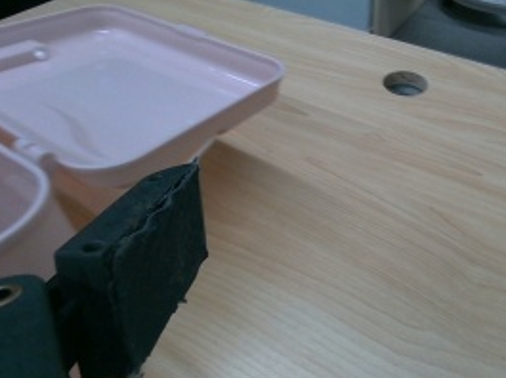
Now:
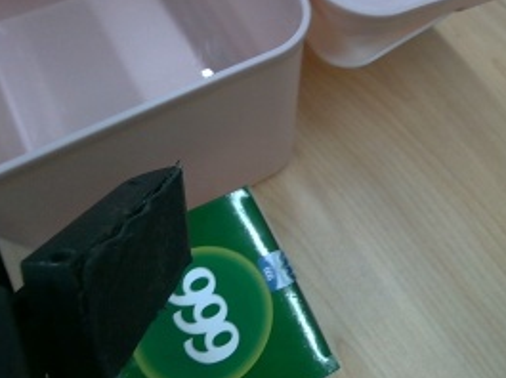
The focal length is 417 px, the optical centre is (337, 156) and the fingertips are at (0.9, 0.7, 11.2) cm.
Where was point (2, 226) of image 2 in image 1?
out of view
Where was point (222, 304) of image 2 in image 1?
out of view
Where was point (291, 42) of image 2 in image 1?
[35, 208]
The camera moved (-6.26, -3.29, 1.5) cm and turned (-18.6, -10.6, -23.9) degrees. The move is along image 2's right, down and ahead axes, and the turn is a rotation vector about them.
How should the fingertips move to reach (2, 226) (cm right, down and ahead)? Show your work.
Match in image 1: out of view, so can't triangulate
Estimated depth ≈ 15.7 cm
Right of the camera ≈ -12.8 cm
Down from the camera ≈ 2.7 cm
From the fingertips = (right, down, depth) - fingertips = (-12.8, 2.7, 15.7) - (0.9, 0.7, 11.2) = (-13.7, 2.0, 4.5) cm
Between the fingers? no
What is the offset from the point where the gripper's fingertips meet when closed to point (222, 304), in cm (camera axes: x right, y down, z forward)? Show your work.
Match in image 1: out of view, so can't triangulate
Estimated depth ≈ 16.4 cm
Right of the camera = (x - centre x) × depth / focal length = (222 - 337) × 16.4 / 417 = -4.5 cm
Down from the camera = (y - centre y) × depth / focal length = (304 - 156) × 16.4 / 417 = 5.8 cm
From the fingertips = (right, down, depth) - fingertips = (-4.5, 5.8, 16.4) - (0.9, 0.7, 11.2) = (-5.4, 5.1, 5.2) cm
Between the fingers? no
